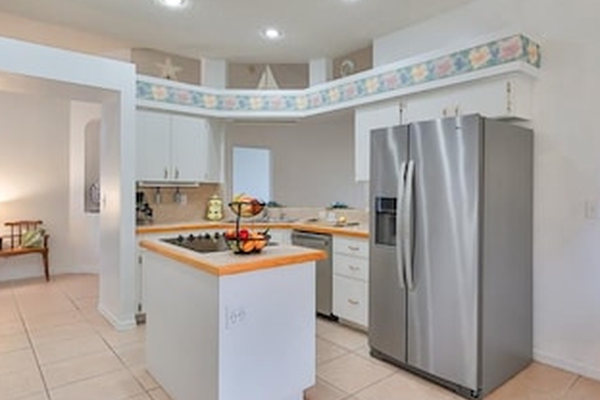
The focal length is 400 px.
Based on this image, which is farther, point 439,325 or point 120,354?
point 120,354

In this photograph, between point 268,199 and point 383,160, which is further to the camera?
point 268,199

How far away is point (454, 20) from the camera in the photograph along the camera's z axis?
10.5 ft

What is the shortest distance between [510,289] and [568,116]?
1.25 metres

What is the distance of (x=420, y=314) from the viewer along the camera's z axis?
2.56 m

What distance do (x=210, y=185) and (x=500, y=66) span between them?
3482mm

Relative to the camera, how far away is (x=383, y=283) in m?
2.82

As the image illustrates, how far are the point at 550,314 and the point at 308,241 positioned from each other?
2124mm

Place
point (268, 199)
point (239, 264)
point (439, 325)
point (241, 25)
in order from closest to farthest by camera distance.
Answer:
point (239, 264) → point (439, 325) → point (241, 25) → point (268, 199)

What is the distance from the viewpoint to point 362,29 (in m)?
3.72

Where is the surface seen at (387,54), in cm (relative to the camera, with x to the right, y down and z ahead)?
(91, -145, 380)

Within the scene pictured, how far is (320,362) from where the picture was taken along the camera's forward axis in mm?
2906

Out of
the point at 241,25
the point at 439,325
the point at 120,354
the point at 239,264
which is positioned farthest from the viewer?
the point at 241,25

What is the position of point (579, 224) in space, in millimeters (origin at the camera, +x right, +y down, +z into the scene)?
(1913, 158, 2476)

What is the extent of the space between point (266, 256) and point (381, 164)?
1174 millimetres

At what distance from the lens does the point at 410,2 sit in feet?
10.2

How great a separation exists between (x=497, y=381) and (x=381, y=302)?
87 cm

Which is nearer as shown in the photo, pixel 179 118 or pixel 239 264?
pixel 239 264

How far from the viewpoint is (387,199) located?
9.22 feet

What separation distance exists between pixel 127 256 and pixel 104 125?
127 cm

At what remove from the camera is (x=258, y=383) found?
2.17 m

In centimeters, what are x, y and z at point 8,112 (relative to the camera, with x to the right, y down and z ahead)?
(-374, -119, 579)

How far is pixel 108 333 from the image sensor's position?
3.65 metres
